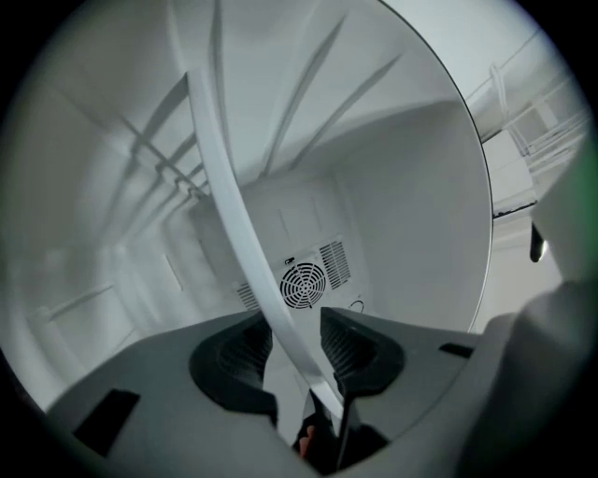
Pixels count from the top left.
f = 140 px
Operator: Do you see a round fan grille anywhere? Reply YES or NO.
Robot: YES
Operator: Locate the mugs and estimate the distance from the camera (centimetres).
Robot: Not in frame
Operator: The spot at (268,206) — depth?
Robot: 22.1 centimetres
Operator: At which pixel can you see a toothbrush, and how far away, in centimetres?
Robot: Can't see any toothbrush
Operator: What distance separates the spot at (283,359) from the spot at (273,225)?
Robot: 27.1 centimetres
